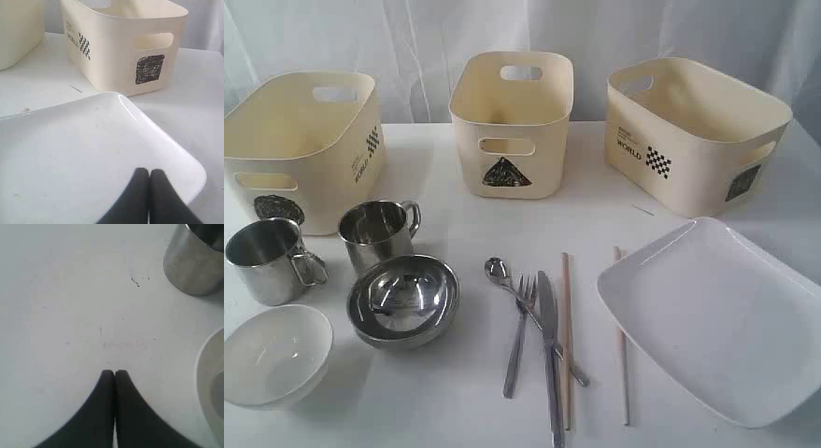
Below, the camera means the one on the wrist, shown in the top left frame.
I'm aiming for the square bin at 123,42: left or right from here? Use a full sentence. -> From the hand's current position, the square bin at 123,42 is to the left.
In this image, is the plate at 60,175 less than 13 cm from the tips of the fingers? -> nope
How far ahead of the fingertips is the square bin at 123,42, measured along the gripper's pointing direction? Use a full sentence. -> Looking down the gripper's axis, the fingertips are behind the square bin at 123,42 by 30.5 cm.
